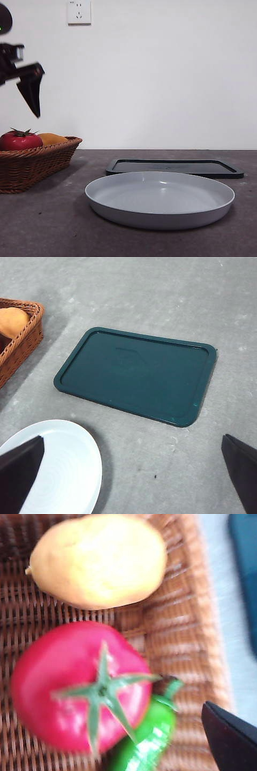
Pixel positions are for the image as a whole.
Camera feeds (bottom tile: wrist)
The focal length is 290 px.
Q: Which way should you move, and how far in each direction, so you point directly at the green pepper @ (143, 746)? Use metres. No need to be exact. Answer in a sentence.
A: The offset is 0.03 m right and 0.06 m down.
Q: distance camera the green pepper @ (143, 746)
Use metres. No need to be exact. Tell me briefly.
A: Roughly 0.19 m from the viewpoint.
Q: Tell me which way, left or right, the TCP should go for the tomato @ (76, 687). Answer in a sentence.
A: For the tomato @ (76, 687), it's left.
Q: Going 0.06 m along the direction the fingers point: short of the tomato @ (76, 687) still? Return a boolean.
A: False
